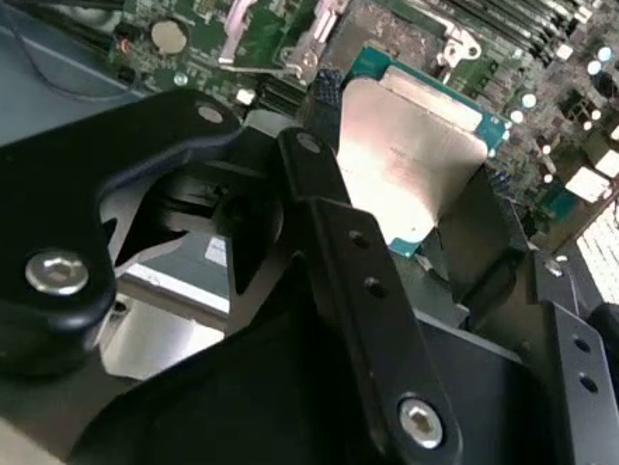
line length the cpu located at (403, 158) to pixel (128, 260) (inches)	3.1
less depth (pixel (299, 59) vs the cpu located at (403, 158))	cpu located at (403, 158)
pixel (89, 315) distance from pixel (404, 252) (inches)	4.5
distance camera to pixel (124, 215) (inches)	3.5
